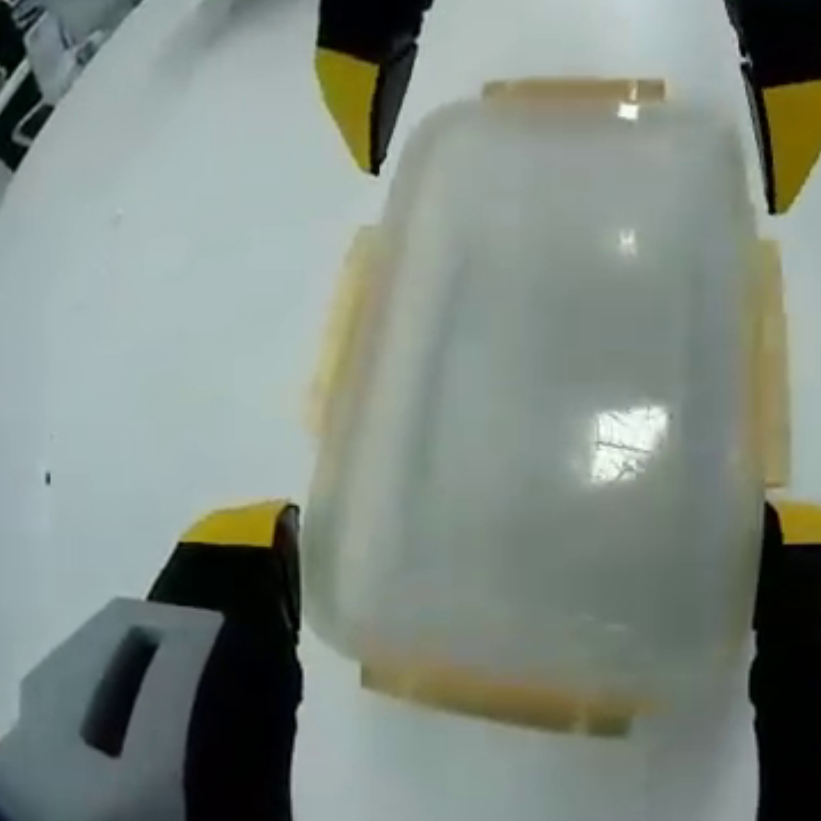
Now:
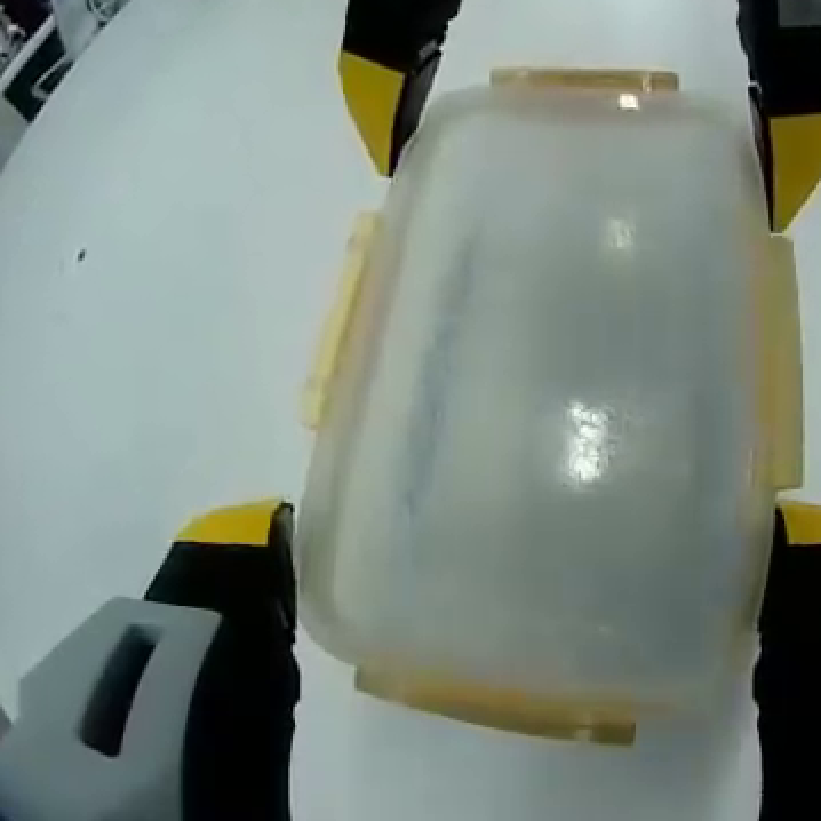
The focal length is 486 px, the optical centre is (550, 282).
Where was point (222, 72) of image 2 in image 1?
[159, 238]
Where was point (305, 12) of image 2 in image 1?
[245, 152]
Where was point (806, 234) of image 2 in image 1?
out of view
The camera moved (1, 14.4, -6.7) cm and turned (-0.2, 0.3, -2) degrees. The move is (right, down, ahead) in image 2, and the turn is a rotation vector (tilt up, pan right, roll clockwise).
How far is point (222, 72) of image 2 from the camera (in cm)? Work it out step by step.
Same point in image 1: (159, 238)
Lens distortion: too large to triangulate
Depth by eye ≈ 32.8 cm
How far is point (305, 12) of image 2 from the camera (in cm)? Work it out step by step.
Same point in image 1: (245, 152)
Lens distortion: too large to triangulate
Depth by eye ≈ 34.8 cm
